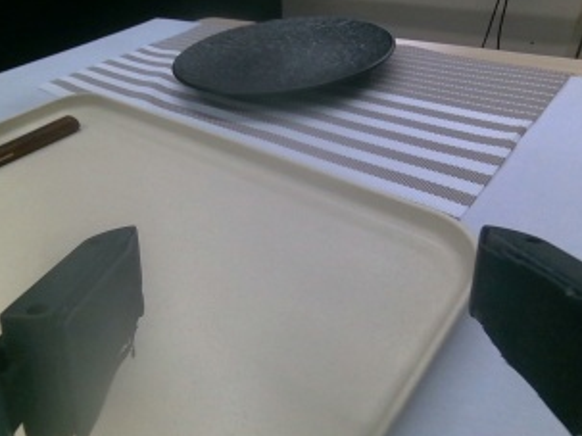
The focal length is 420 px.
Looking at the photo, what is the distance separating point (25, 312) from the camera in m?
0.061

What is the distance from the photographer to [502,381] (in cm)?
15.1

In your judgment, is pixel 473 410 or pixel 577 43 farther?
pixel 577 43

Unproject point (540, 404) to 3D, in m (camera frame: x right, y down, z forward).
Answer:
(0.084, 0.063, 0.144)

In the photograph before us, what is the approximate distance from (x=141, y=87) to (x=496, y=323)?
1.329ft

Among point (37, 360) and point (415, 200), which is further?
point (415, 200)

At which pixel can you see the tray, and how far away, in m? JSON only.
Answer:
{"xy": [264, 231], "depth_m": 0.221}

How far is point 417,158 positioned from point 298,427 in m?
0.185

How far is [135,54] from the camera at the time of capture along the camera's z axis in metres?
0.496

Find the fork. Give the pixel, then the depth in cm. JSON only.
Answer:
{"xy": [6, 158], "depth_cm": 30.3}

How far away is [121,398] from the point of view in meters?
0.152

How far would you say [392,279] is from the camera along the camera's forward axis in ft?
0.617

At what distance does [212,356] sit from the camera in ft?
0.536

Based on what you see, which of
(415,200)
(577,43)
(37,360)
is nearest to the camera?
(37,360)

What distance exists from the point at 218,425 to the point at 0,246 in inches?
6.81

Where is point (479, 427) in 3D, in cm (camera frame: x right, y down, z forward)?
(6.2, 6.9, 14.0)

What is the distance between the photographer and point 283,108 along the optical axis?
34.1 centimetres

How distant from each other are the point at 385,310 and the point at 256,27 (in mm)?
396

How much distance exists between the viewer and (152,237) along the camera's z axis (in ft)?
0.736
